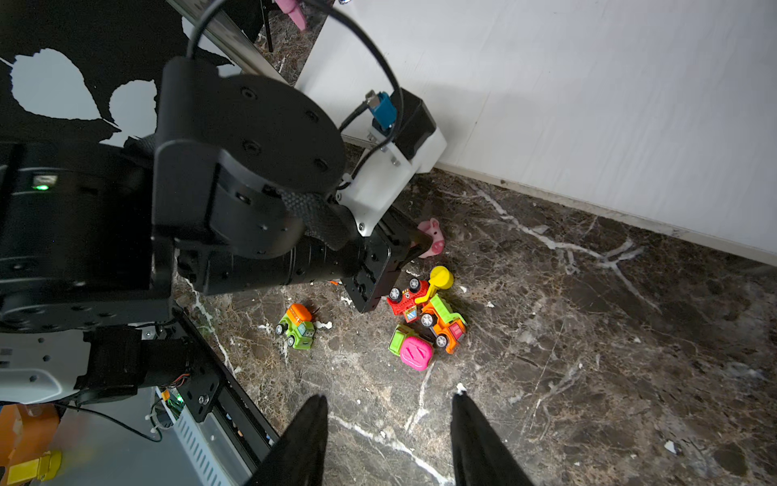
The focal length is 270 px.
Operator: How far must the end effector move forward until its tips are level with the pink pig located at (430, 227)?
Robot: 20.7 centimeters forward.
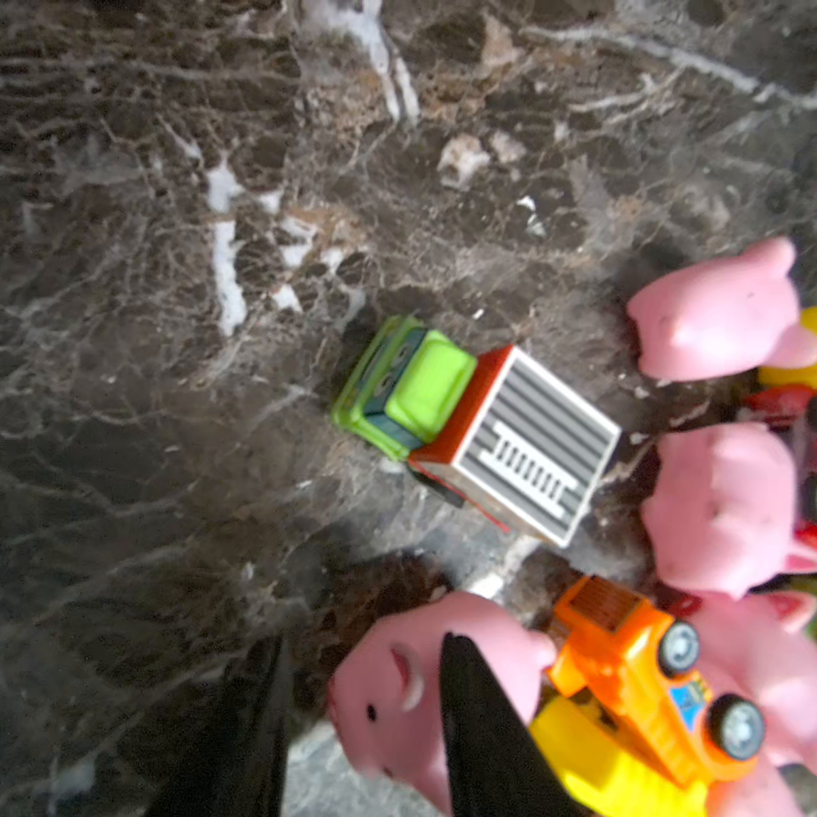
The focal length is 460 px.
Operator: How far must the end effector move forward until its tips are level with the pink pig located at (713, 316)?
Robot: 5.3 centimeters forward.
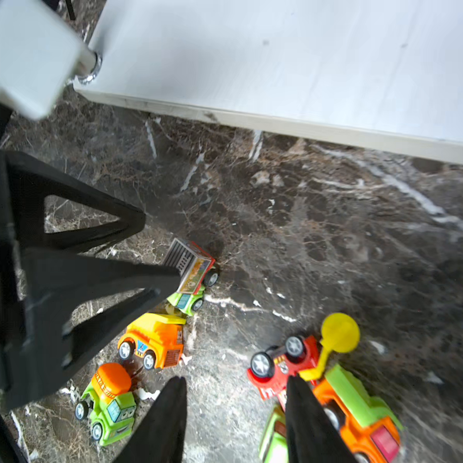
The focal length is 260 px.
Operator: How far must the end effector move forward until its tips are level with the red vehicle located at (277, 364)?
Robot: 4.4 centimeters forward.
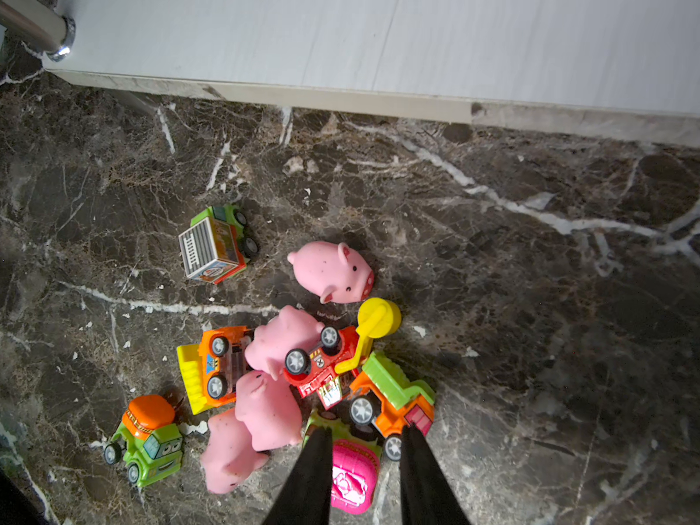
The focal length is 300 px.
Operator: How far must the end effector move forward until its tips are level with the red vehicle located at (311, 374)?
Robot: 5.6 centimeters forward.
